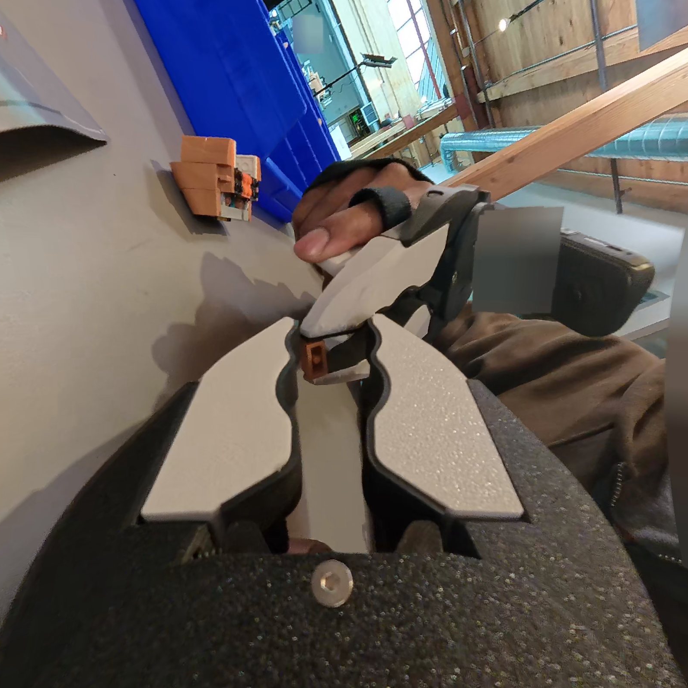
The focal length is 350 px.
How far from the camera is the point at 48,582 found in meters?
0.052

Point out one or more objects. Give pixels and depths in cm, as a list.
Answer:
- small brown brick (314, 361): 14.1 cm
- partly built model (218, 182): 23.1 cm
- table (54, 312): 12.1 cm
- blue bin (211, 43): 30.4 cm

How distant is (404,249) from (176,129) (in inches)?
10.22

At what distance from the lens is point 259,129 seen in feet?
0.988

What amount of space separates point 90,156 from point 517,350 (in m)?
0.368

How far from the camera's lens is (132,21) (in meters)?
0.298

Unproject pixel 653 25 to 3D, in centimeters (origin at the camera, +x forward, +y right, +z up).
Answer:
(158.6, 136.8, 141.3)

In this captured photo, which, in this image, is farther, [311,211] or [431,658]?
[311,211]

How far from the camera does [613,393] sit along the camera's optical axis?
0.305m

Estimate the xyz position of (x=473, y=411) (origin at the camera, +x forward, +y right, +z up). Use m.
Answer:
(0.085, 0.031, -0.016)

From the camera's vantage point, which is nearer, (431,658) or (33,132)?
(431,658)

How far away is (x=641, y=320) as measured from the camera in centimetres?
234.8

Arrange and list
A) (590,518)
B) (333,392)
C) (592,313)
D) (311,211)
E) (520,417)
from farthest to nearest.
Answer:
(333,392), (520,417), (311,211), (592,313), (590,518)

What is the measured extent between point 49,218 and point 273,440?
137 mm

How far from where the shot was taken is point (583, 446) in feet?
0.917

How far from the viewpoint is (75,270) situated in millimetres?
136

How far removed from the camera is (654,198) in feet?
10.305

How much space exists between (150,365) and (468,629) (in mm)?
150
